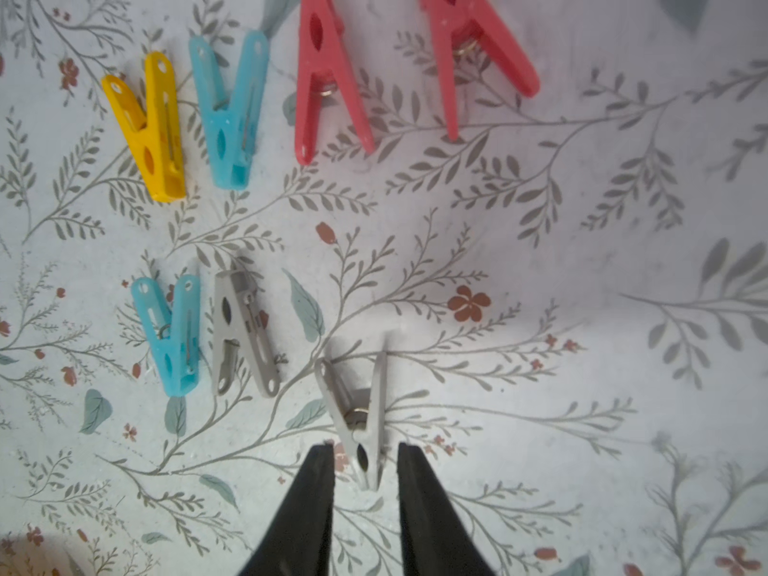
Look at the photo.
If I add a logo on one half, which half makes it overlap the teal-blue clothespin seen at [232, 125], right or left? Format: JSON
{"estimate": "left"}
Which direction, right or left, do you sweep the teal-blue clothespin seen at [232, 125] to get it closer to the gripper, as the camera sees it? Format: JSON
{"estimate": "right"}
